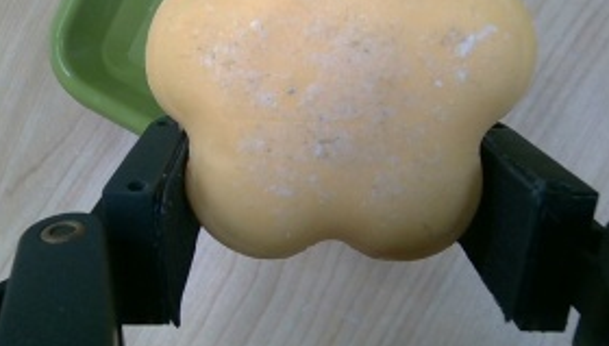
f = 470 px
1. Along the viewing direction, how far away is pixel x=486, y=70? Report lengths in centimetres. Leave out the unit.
6.2
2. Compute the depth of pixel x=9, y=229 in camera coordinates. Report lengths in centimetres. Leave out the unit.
19.2
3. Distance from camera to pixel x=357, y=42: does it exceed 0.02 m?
yes
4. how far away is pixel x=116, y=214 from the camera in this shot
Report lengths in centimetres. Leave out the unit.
6.5
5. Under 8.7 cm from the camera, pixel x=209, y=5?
yes
